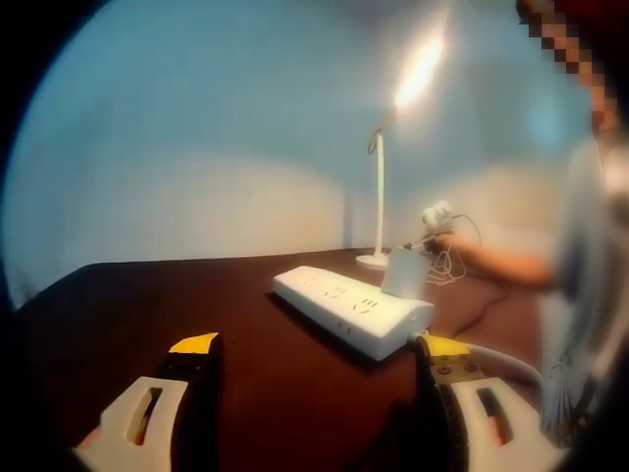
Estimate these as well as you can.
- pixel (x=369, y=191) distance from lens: 89.3 cm
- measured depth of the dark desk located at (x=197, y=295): 28.4 cm
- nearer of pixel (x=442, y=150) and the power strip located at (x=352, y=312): The power strip located at (x=352, y=312)
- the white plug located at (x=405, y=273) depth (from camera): 21.6 cm
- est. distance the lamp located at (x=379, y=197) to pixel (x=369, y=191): 32.5 cm
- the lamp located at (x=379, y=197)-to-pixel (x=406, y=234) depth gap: 34.4 cm
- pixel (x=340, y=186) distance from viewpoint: 79.2 cm
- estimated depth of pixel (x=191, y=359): 7.1 cm
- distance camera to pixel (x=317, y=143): 70.8 cm
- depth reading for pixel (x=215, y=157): 50.9 cm
